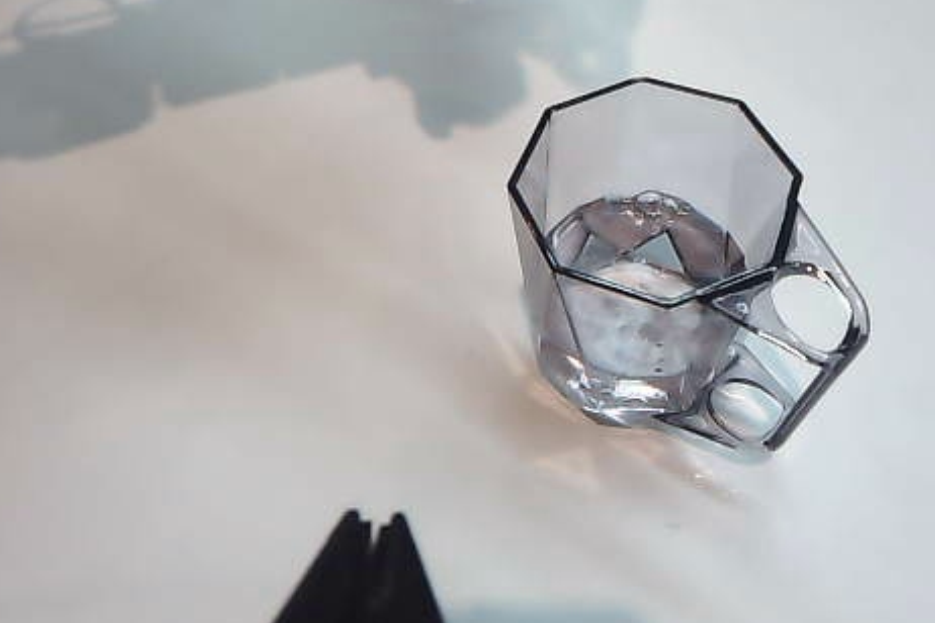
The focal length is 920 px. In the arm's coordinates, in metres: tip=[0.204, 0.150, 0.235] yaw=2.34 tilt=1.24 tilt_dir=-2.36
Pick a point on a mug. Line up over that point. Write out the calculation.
Mug: pixel (656, 247)
Where the gripper would land: below the image
Gap right in the image ≈ 0.071 m
Gap up in the image ≈ 0.172 m
Image right, in the arm's axes = (cos(yaw), sin(yaw)) = (cos(2.34), sin(2.34)) = (-0.696, 0.718)
Image up, in the arm's axes = (-sin(yaw), cos(yaw)) = (-0.718, -0.696)
Move = gap right × image right + gap up × image up = 0.071 × (-0.696, 0.718) + 0.172 × (-0.718, -0.696) = (-0.173, -0.069) m
New position = tip + move = (0.204, 0.150) + (-0.173, -0.069) = (0.031, 0.081) m
Distance to move = √((-0.173)² + (-0.069)²) = 0.186 m
Lined up already (within 0.02 m)? 0.186 ≥ 0.02, so no
